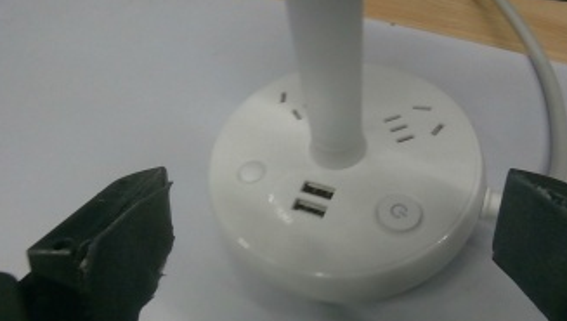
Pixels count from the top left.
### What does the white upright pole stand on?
A round white base

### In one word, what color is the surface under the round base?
White

### If I'm looking through this camera, how far away is the power button at (x=397, y=214)? Roughly is fine. Use a full sentence.
The z-distance from the camera to the power button at (x=397, y=214) is 14 centimeters.

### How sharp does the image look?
Slightly blurry and grainy

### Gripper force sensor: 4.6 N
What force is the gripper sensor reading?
The gripper force sensor reads 4.6 N.

